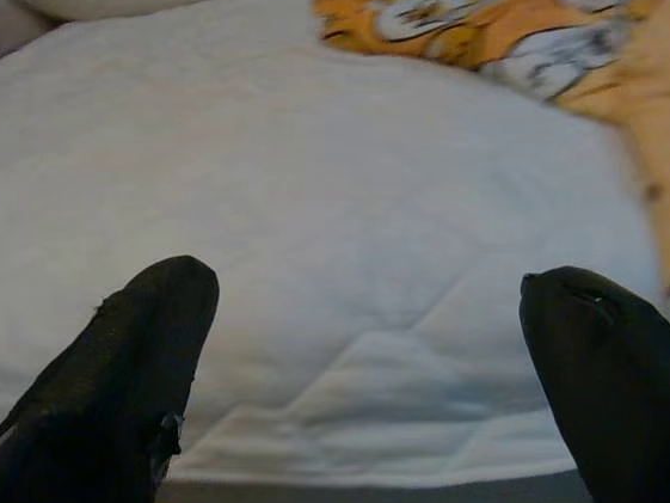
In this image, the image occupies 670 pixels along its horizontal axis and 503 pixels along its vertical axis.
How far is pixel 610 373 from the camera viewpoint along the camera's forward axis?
0.072 m

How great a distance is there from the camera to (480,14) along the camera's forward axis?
24.13 inches

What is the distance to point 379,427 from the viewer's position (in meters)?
0.361

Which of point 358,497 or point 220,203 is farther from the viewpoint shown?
point 220,203

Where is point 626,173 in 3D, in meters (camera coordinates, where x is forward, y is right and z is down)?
(0.410, 0.246, -0.066)

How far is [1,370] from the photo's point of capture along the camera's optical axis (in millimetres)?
386

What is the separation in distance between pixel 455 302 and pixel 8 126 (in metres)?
0.767

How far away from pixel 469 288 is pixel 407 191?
12.1cm

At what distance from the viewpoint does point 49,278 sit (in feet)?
1.421

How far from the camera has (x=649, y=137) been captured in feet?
1.313

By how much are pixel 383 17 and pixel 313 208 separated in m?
0.440

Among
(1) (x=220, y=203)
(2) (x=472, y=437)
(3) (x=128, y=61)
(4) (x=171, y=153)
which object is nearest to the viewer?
(2) (x=472, y=437)

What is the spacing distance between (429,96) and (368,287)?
0.313m

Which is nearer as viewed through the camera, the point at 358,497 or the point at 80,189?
the point at 358,497

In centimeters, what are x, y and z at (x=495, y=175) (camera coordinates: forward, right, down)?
(44.7, 14.7, -7.0)

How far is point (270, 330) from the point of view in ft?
1.217

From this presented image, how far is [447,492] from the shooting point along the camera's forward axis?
353mm

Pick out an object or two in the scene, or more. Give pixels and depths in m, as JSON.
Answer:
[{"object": "white mattress", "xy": [300, 202], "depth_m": 0.463}]
